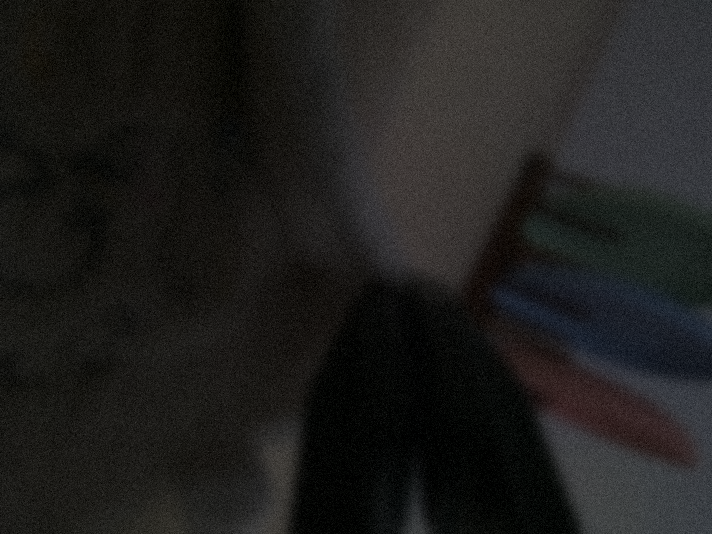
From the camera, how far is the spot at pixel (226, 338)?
about 3.4 inches

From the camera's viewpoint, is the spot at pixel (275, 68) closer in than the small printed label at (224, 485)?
yes

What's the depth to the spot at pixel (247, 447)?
about 4.2 inches

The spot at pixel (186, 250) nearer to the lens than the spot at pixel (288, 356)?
yes

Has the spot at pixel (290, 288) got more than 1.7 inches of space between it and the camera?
yes

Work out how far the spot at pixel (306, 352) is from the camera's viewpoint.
about 4.3 inches

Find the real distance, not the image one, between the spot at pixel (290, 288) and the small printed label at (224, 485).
about 1.9 inches

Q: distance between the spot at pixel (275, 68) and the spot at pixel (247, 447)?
about 3.4 inches

